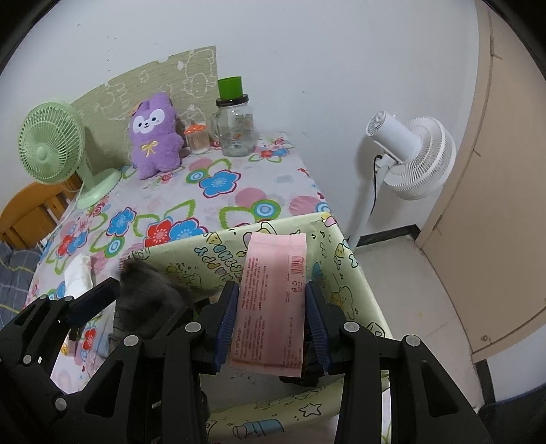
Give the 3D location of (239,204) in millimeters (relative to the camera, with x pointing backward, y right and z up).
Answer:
(-348, -54, 49)

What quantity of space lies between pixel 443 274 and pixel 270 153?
1.181 m

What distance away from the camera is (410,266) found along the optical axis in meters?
1.043

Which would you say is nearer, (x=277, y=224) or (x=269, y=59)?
(x=277, y=224)

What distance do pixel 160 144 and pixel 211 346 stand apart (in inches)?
18.98

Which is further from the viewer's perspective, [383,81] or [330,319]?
[383,81]

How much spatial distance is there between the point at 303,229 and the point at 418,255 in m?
1.278

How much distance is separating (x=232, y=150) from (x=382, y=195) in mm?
754

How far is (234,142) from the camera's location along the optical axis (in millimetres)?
430

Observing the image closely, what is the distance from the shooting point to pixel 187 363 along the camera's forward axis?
0.187ft

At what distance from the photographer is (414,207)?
98.5 cm

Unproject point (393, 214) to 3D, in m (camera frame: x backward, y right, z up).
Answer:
(-1.012, 0.668, 0.104)

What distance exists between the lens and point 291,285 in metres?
0.120

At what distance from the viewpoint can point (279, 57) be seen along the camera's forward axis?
407mm

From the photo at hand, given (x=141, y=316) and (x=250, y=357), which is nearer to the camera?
(x=250, y=357)

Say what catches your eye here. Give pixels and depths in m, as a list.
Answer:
- pink packet (273, 293): 0.117 m

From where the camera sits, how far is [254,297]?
11.7cm

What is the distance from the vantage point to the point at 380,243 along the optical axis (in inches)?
46.31
